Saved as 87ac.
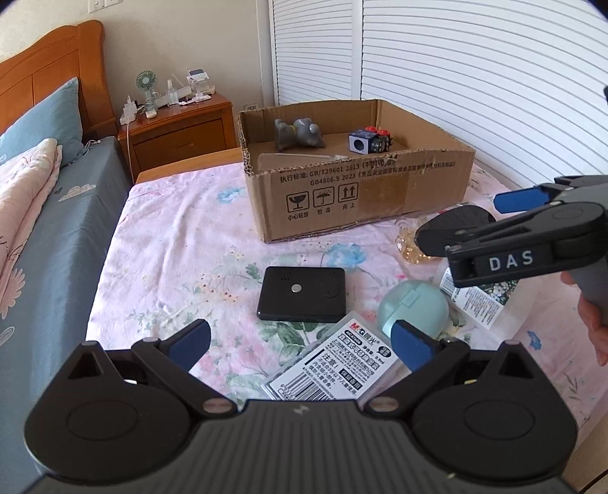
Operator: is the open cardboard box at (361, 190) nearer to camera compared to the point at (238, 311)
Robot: No
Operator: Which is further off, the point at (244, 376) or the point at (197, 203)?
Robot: point at (197, 203)
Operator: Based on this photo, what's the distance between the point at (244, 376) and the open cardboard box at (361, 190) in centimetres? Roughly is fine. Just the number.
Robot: 19
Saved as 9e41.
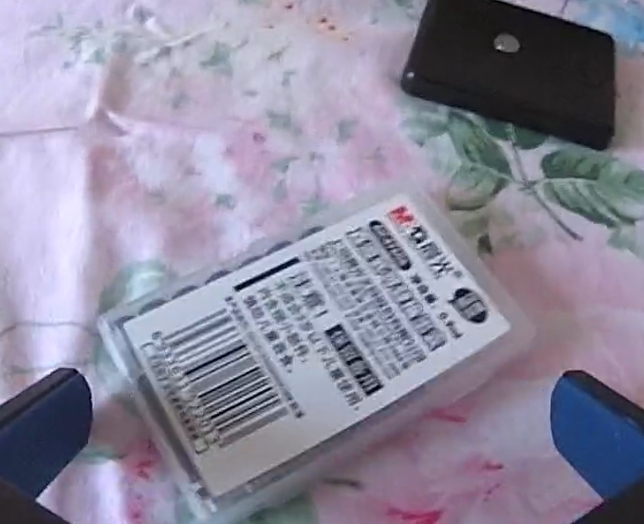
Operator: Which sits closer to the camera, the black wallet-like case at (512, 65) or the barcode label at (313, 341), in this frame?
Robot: barcode label
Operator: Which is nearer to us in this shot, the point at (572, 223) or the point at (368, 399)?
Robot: point at (368, 399)
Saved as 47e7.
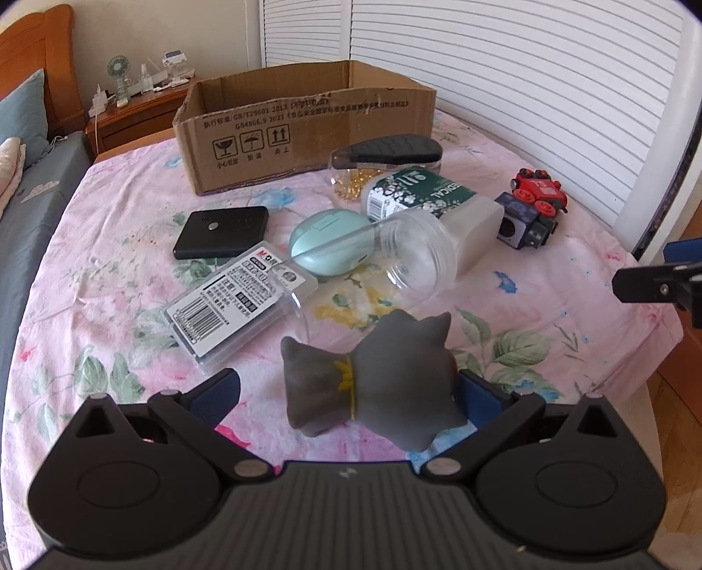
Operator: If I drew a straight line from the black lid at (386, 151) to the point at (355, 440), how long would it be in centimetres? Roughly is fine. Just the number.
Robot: 19
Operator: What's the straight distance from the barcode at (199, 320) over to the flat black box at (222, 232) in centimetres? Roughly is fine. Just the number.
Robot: 8
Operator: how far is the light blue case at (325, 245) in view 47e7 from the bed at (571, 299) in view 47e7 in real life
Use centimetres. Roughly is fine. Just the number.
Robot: 18
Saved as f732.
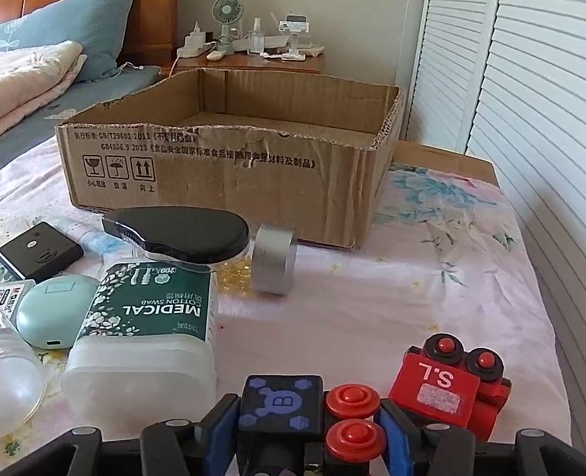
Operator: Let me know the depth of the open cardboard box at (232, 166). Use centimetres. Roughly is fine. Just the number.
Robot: 28
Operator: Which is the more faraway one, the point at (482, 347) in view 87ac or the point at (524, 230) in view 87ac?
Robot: point at (482, 347) in view 87ac
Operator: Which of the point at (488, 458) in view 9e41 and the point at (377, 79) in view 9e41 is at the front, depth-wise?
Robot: point at (488, 458) in view 9e41
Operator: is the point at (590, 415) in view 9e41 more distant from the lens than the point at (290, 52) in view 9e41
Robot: No
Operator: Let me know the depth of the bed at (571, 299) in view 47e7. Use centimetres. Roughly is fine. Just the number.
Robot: 20
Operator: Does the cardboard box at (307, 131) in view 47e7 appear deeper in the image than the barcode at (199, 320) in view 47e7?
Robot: Yes
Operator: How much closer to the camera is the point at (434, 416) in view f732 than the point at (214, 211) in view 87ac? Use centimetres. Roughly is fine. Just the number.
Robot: 17
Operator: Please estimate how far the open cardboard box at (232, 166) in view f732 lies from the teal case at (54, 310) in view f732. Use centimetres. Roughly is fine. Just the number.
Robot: 14
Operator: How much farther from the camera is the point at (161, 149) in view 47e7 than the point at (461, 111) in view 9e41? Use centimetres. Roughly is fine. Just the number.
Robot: 15
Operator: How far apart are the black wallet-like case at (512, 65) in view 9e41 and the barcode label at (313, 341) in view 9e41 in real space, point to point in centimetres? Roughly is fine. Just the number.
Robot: 11
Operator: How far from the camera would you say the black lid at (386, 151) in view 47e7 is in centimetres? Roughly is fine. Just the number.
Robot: 22
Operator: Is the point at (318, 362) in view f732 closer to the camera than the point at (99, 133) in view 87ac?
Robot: Yes
